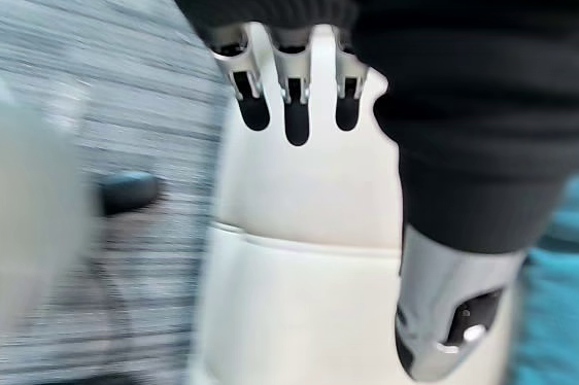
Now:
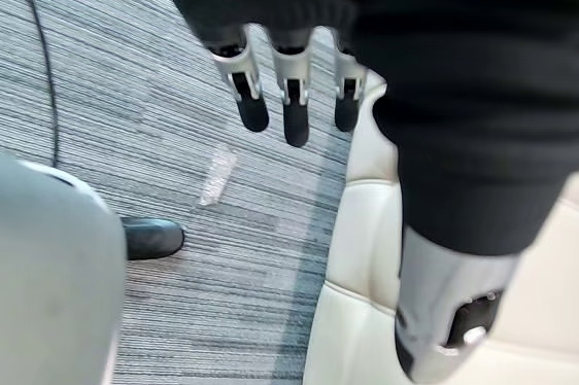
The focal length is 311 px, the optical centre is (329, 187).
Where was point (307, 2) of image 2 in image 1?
on the gripper
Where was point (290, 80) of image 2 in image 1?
on the gripper
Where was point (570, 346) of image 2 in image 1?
hidden
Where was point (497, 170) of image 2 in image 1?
on the gripper
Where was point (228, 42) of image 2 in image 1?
on the gripper
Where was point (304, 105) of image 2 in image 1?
on the gripper
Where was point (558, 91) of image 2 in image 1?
on the gripper
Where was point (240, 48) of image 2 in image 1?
on the gripper
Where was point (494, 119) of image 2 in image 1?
on the gripper
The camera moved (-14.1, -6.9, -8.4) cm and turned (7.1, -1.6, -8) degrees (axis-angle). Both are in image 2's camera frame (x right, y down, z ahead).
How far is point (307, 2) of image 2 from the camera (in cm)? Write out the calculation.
Match in image 1: it moves with the camera, so can't triangulate
Depth by eye ≈ 6.6 cm
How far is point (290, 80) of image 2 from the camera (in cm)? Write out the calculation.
Match in image 1: it moves with the camera, so can't triangulate
Depth by eye ≈ 15.8 cm
